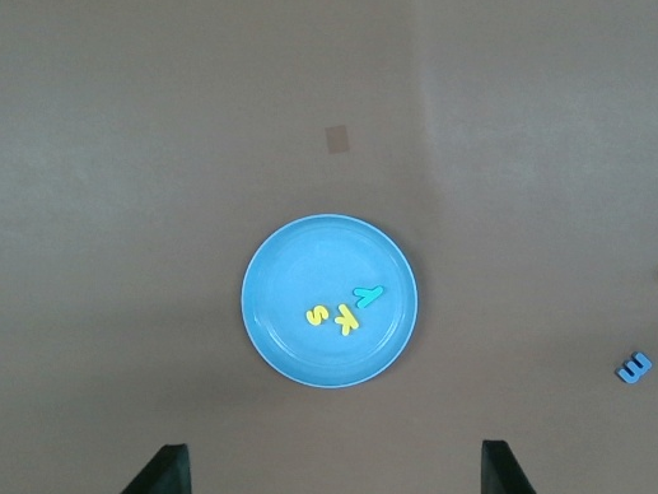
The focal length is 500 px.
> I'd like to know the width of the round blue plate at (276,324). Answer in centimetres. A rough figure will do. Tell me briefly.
The round blue plate at (276,324): about 20 cm.
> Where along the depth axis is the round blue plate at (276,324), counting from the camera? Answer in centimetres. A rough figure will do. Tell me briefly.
I'd estimate 57 cm.
